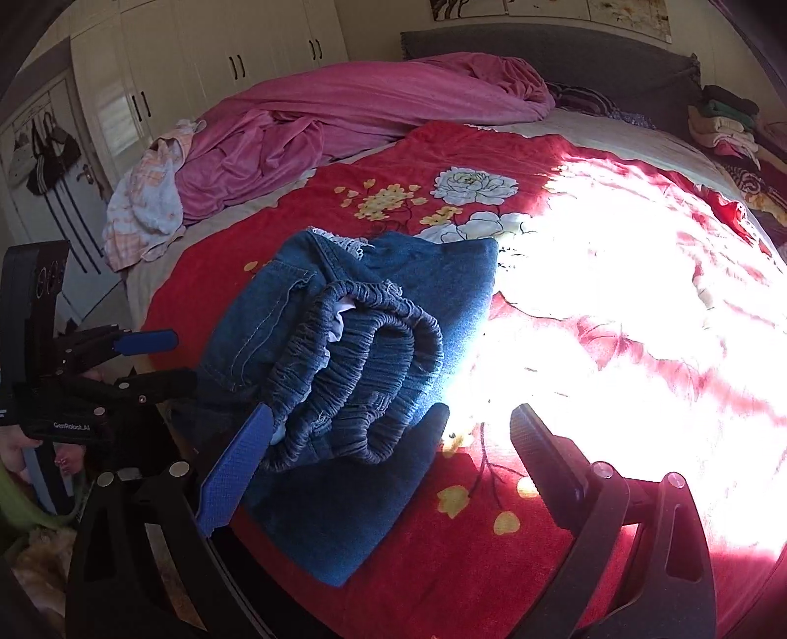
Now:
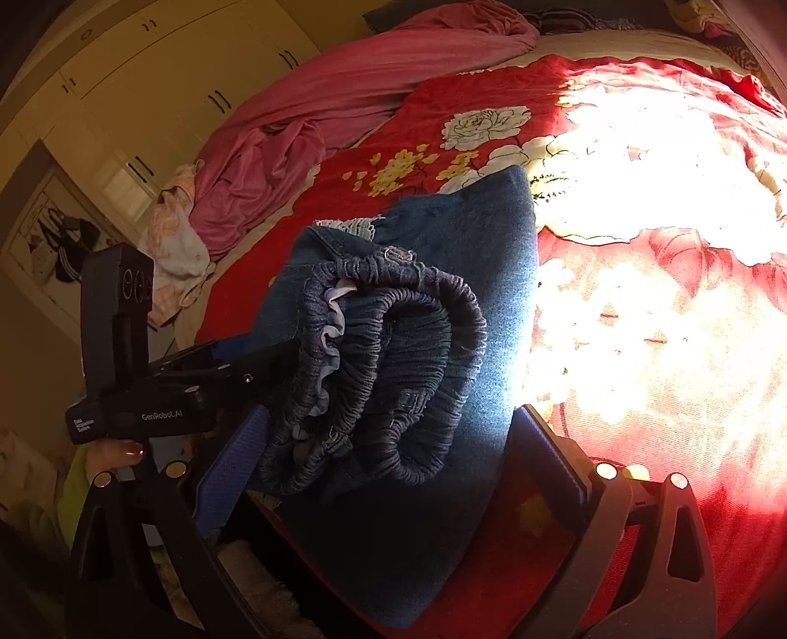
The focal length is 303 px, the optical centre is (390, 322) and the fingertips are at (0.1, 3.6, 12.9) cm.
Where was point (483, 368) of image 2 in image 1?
[432, 386]
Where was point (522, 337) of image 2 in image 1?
[462, 369]
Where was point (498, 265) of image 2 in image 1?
[457, 313]
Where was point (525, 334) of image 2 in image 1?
[465, 368]
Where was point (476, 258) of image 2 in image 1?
[441, 303]
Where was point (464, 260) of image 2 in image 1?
[431, 302]
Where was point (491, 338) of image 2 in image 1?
[439, 362]
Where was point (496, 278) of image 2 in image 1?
[453, 322]
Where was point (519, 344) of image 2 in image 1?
[459, 374]
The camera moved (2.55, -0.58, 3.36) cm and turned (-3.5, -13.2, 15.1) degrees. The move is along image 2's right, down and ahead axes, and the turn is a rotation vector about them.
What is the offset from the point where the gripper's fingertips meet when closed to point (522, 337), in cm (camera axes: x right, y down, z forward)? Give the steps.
Match in image 1: (462, 369)
Lens distortion: too large to triangulate
Depth by eye ≈ 11.3 cm
Right of the camera ≈ 5.3 cm
Down from the camera ≈ 0.6 cm
Offset = (right, down, depth) - fingertips = (5.3, 0.6, 11.3) - (0.1, 3.6, 12.9) = (5.2, -3.0, -1.6) cm
Between the fingers? no
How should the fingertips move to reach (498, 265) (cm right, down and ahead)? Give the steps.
Match in image 1: (457, 313)
Lens distortion: too large to triangulate
Depth by eye ≈ 12.8 cm
Right of the camera ≈ 4.8 cm
Down from the camera ≈ -2.6 cm
Offset = (right, down, depth) - fingertips = (4.8, -2.6, 12.8) - (0.1, 3.6, 12.9) = (4.7, -6.2, -0.1) cm
Between the fingers? no
